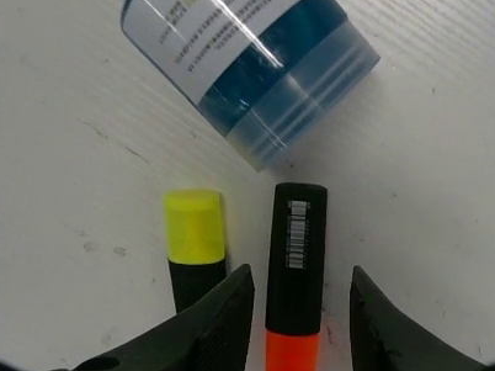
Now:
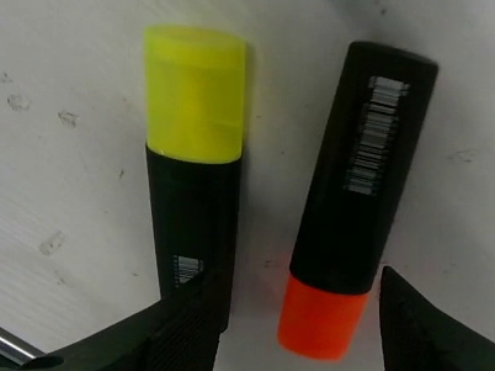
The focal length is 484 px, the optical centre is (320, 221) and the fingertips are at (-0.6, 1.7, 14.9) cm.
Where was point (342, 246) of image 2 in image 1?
[294, 303]
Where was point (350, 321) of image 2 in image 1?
[311, 354]
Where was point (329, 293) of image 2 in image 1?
[293, 337]
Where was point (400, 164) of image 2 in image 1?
[317, 247]
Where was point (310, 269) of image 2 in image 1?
[278, 322]
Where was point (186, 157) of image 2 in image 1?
[193, 262]
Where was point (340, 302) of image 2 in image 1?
[302, 342]
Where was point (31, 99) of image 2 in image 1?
[98, 243]
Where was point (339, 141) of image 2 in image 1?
[279, 239]
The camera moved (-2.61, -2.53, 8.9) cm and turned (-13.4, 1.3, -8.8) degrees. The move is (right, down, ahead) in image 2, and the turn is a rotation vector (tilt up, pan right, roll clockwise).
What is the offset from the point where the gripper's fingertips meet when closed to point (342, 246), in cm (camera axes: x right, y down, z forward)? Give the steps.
In image 1: (294, 303)
Lens distortion: small
Corrected for the turn = (294, 303) rotated by (13.4, -1.3, 8.8) degrees = (280, 184)
Shift in x = 280 - 342 = -62 px
Pixels from centre = 280 - 320 = -40 px
Depth = (focal length * move right - pixels from centre * move ahead) / shift = (484 * (-2.61) - (-40) * 8.9) / (-62) = (-1263.24 - (-356)) / (-62) = -907.24 / (-62) = 14.6 cm
Right of the camera = (x - centre x) * depth / focal length = (342 - 320) * 14.6 / 484 = 0.7 cm
Down from the camera = (y - centre y) * depth / focal length = (246 - 221) * 14.6 / 484 = 0.8 cm
Offset = (right, down, depth) - fingertips = (0.7, 0.8, 14.6) - (-0.6, 1.7, 14.9) = (1.3, -0.9, -0.3) cm
If I closed now, would that point be between the fingertips? maybe
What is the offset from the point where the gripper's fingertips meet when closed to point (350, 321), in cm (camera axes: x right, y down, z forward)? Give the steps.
In image 1: (311, 354)
Lens distortion: small
Corrected for the turn = (311, 354) rotated by (13.4, -1.3, 8.8) degrees = (289, 234)
Shift in y = 234 - 321 = -87 px
Pixels from centre = 234 - 221 = 13 px
Depth = (focal length * move down - pixels from centre * move ahead) / shift = (484 * (-2.53) - 13 * 8.9) / (-87) = (-1224.52 - 115.7) / (-87) = -1340.22 / (-87) = 15.4 cm
Right of the camera = (x - centre x) * depth / focal length = (350 - 320) * 15.4 / 484 = 1.0 cm
Down from the camera = (y - centre y) * depth / focal length = (321 - 221) * 15.4 / 484 = 3.2 cm
Offset = (right, down, depth) - fingertips = (1.0, 3.2, 15.4) - (-0.6, 1.7, 14.9) = (1.6, 1.5, 0.5) cm
If I closed now, would that point be between the fingertips? maybe
